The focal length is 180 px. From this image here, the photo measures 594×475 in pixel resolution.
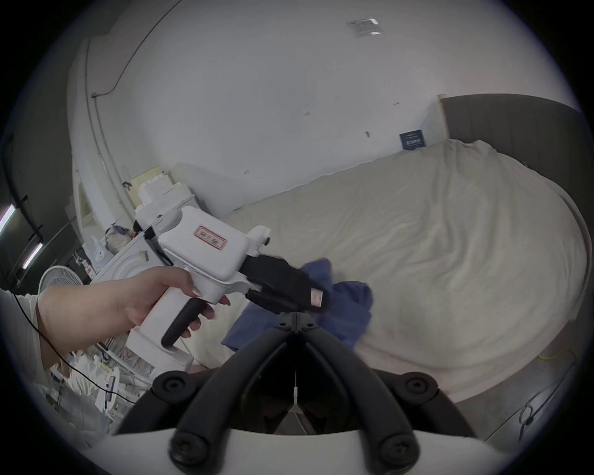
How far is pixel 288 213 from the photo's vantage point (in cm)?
81.1

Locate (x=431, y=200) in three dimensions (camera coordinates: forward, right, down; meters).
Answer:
(0.406, 0.391, -0.108)

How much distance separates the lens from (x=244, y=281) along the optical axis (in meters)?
0.19

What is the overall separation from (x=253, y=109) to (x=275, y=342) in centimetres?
143.8

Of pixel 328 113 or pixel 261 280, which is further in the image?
pixel 328 113

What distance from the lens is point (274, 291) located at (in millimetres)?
195

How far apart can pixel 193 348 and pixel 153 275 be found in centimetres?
37.7

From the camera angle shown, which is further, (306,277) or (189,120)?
(189,120)

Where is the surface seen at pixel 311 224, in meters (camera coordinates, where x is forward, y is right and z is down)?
(0.611, 0.050, -0.046)

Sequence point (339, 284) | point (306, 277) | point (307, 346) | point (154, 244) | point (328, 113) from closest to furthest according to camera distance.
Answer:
point (307, 346)
point (306, 277)
point (339, 284)
point (328, 113)
point (154, 244)

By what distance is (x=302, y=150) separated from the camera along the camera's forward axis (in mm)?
1176

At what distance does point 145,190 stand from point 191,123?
71.5 centimetres

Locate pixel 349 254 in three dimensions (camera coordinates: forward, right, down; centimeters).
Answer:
(41.3, 12.6, 4.1)

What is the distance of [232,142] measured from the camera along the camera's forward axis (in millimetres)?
1239

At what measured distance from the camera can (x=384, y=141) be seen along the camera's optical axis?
1.00m

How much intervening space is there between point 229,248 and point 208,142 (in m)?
1.55

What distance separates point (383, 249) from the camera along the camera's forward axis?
14.64 inches

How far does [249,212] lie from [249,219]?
0.547ft

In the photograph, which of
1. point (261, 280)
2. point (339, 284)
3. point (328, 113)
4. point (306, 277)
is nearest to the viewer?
point (261, 280)

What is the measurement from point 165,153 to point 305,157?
1.52 meters

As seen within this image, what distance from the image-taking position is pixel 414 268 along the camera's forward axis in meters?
0.29

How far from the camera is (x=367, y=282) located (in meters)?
0.33

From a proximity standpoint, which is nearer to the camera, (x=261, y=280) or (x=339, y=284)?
(x=261, y=280)
